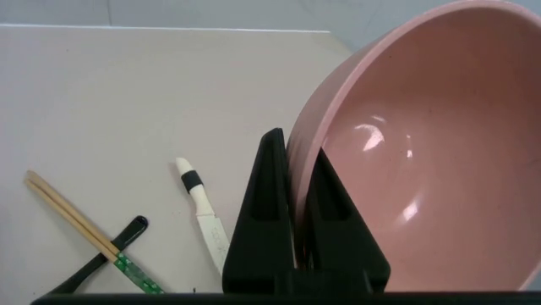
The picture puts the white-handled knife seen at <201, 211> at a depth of 35.6 cm.
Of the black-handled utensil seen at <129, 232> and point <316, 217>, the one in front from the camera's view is point <316, 217>.
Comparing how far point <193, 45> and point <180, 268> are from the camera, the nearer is point <180, 268>.
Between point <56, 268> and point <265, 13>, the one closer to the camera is point <56, 268>.
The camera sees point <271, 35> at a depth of 78.3 cm.
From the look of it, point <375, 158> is 16.1 cm from the camera.
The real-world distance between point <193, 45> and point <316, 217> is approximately 65.5 cm.
